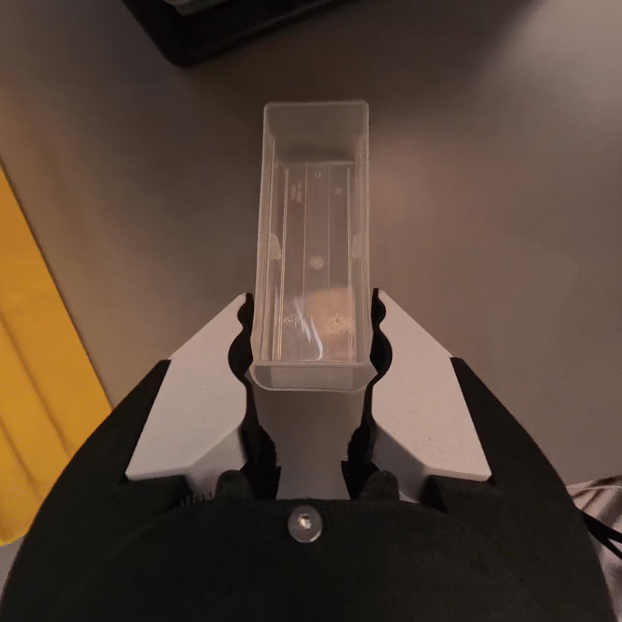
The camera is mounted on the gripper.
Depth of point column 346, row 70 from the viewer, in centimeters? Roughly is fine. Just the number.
19
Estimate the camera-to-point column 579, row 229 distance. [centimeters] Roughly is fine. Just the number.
20
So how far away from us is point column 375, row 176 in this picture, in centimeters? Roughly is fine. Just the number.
20
